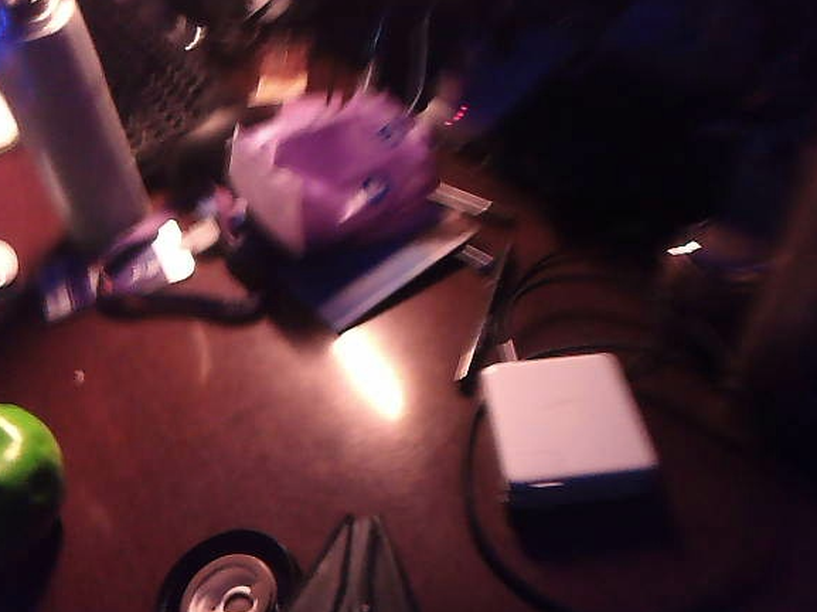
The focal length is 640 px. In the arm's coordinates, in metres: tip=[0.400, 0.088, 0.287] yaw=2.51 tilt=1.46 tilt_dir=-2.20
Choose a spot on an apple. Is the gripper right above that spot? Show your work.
Apple: pixel (12, 472)
Going straight down, the gripper lands: below the picture
Error right in the picture ≈ -0.186 m
Error up in the picture ≈ 0.123 m
Picture right, in the arm's axes = (cos(yaw), sin(yaw)) = (cos(2.51), sin(2.51)) = (-0.807, 0.590)
Picture up, in the arm's axes = (-sin(yaw), cos(yaw)) = (-0.590, -0.807)
Move = error right × picture right + error up × picture up = -0.186 × (-0.807, 0.590) + 0.123 × (-0.590, -0.807) = (0.078, -0.209) m
Target = tip + move = (0.400, 0.088) + (0.078, -0.209) = (0.478, -0.121) m
Length of the move = √(0.078² + (-0.209)²) = 0.223 m
Lined up (within 0.02 m)? 0.223 ≥ 0.02, so no
